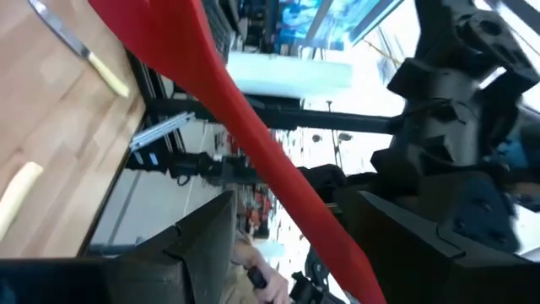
[INFO] offset from gripper axis to the blade at pixel (x=49, y=18): left 0.274 metres and up 0.098 metres
[INFO] end effector advance needed to reach the blade at pixel (x=49, y=18): 0.257 metres
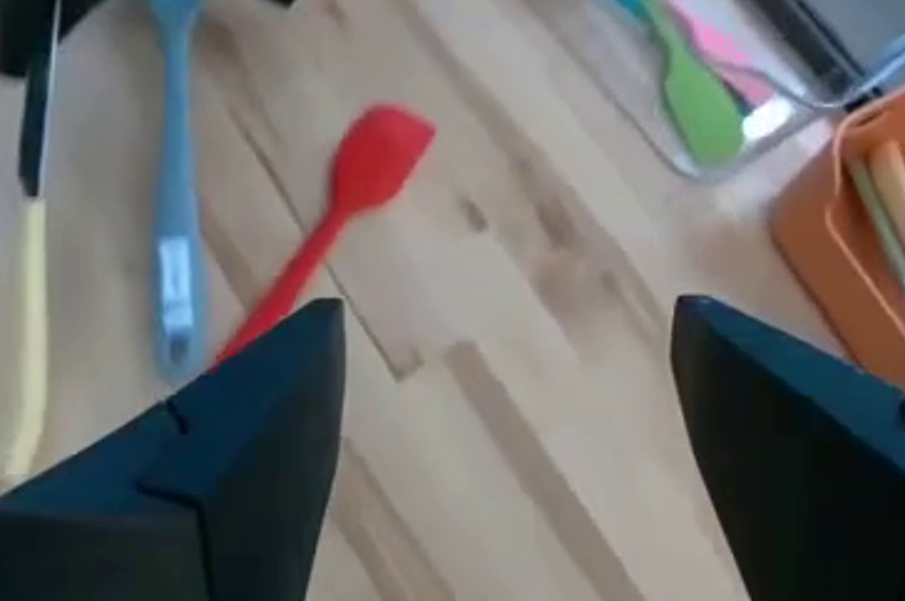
[INFO] offset from gripper axis to the pale yellow handle at pixel (x=26, y=415): left 0.185 metres and down 0.144 metres
[INFO] end effector advance needed to reach the red spatula at pixel (x=386, y=142): 0.313 metres
